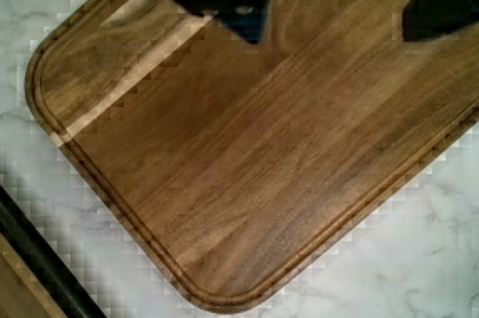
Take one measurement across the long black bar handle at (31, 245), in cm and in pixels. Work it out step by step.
Real size ≈ 2.0 cm
Opposite edges: (20, 255), (42, 238)
Apparent size = √((42 − 20)² + (255 − 238)²) = 28 px
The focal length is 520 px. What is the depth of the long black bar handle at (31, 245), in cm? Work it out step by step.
Distance from the camera = focal length × real size / apparent size = 520 × 2.0 / 28 = 37.1 cm
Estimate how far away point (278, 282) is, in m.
0.439
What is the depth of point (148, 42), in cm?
47.2
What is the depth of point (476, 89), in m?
0.451
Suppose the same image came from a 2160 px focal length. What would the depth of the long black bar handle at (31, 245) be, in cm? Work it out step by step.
Distance from the camera = focal length × real size / apparent size = 2160 × 2.0 / 28 = 154.3 cm
